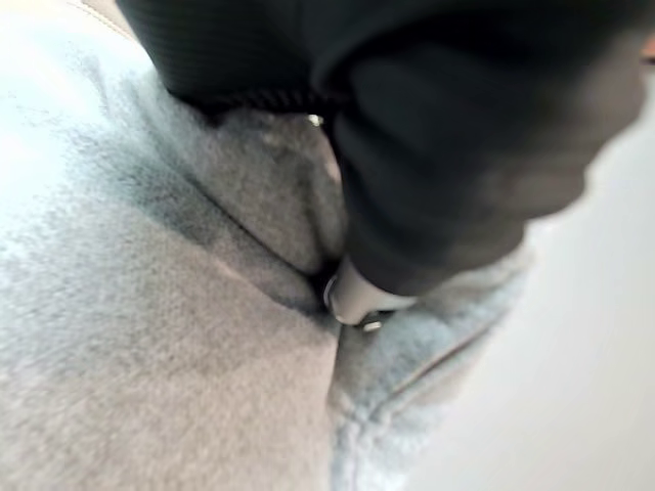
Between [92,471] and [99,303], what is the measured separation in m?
0.041

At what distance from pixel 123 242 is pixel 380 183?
7.6 centimetres

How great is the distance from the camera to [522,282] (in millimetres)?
99

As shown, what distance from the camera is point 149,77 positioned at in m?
0.095

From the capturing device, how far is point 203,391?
0.095 m

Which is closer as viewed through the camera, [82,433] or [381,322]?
[82,433]

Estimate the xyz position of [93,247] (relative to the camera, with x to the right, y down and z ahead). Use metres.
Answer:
(-0.068, -0.005, 0.091)

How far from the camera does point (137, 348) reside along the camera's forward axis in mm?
89

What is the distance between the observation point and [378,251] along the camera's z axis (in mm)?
85

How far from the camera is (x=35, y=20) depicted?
0.358 feet

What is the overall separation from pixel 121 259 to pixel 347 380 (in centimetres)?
8.1

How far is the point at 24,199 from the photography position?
0.284 feet

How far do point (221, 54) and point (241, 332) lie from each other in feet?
0.244

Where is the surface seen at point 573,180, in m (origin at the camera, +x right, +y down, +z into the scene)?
(0.046, -0.016, 0.061)

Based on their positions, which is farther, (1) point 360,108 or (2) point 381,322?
(2) point 381,322

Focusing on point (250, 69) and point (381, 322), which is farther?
point (381, 322)

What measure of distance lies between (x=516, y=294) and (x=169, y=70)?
115mm

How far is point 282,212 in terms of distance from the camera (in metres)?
0.091

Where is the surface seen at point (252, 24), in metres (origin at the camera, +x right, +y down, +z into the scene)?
(-0.016, -0.048, 0.063)

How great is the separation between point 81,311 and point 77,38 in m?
0.097

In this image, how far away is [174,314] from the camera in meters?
0.096
